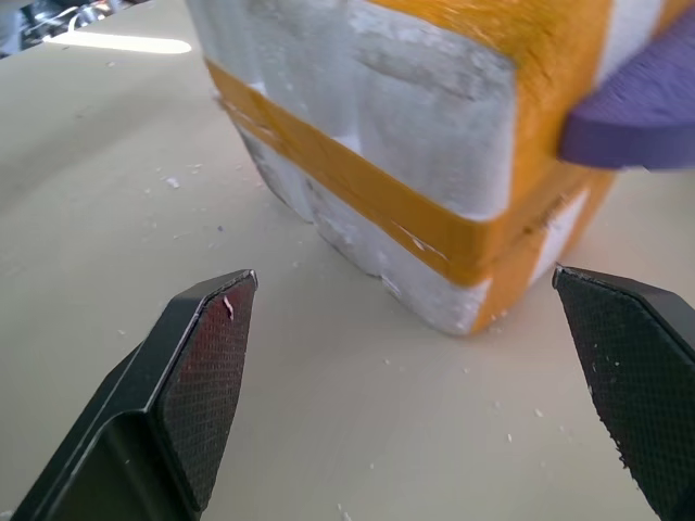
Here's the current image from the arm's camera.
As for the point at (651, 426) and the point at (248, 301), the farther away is the point at (248, 301).
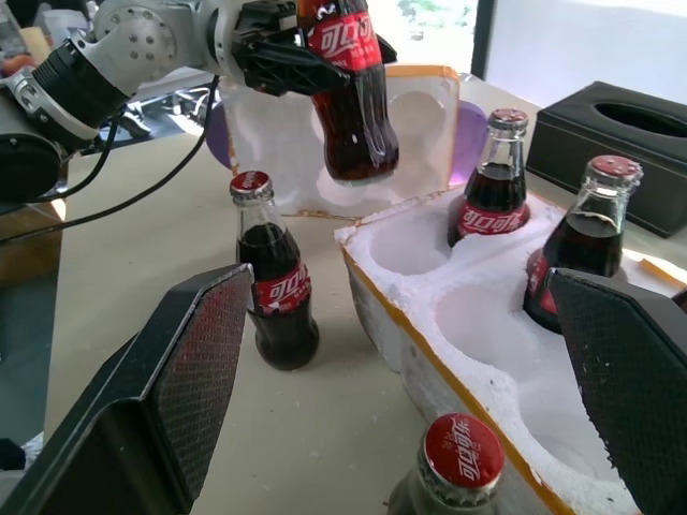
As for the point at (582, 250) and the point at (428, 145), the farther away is the point at (428, 145).
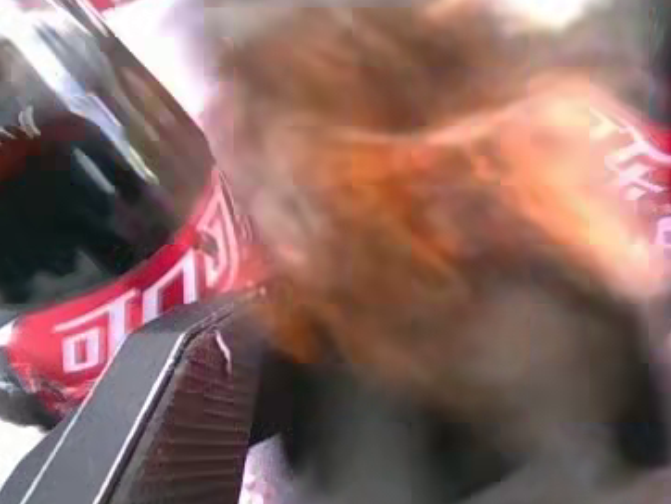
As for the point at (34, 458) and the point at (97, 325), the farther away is the point at (97, 325).
